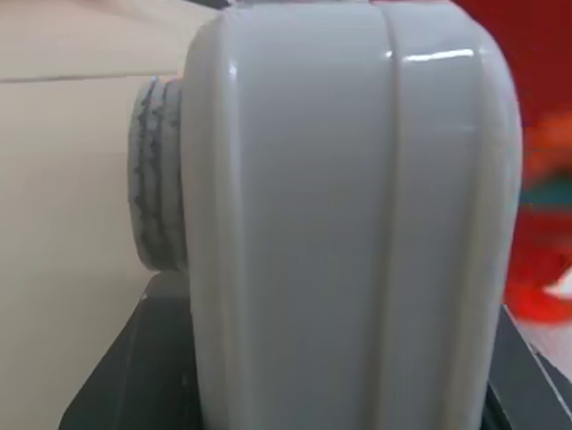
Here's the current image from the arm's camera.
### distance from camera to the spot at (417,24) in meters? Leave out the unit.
0.063

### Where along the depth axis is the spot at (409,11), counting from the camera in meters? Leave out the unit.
0.066

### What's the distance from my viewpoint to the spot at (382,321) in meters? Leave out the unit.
0.058

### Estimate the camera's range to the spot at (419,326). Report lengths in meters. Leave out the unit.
0.059

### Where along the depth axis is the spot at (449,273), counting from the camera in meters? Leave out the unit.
0.059

